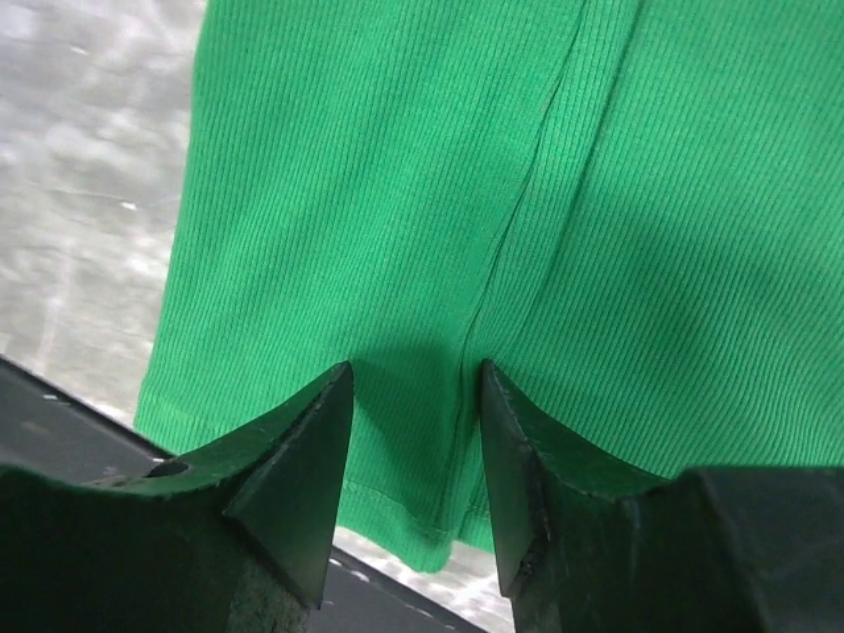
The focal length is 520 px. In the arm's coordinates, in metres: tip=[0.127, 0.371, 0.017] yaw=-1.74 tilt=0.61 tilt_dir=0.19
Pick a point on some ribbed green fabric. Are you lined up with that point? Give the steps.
Ribbed green fabric: pixel (584, 194)
Where the gripper would land if lowered vertically: (415, 376)
Offset right in the picture ≈ 0.044 m
Offset up in the picture ≈ 0.053 m
Picture right, in the arm's axes = (cos(yaw), sin(yaw)) = (cos(-1.74), sin(-1.74)) = (-0.168, -0.986)
Picture up, in the arm's axes = (-sin(yaw), cos(yaw)) = (0.986, -0.168)
Move = offset right × picture right + offset up × picture up = 0.044 × (-0.168, -0.986) + 0.053 × (0.986, -0.168) = (0.045, -0.052) m
New position = tip + move = (0.127, 0.371) + (0.045, -0.052) = (0.172, 0.319) m
Length of the move = √(0.045² + (-0.052)²) = 0.069 m
Lined up (within 0.02 m)? 0.069 ≥ 0.02, so no
